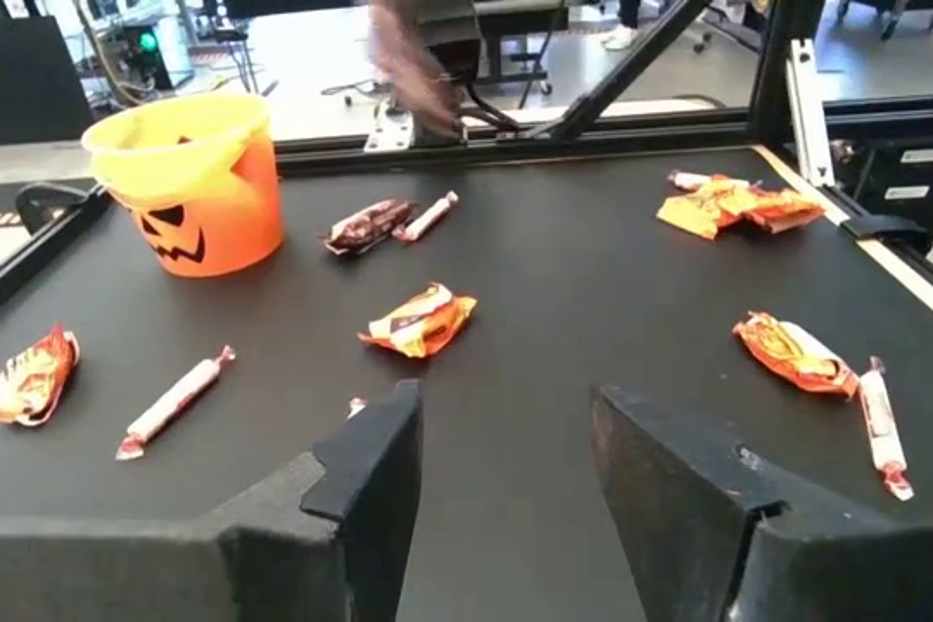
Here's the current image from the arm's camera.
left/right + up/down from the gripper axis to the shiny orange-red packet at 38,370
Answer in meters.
0.279 meters to the left / 0.099 meters down
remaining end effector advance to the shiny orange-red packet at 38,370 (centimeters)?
About 22.6 centimeters
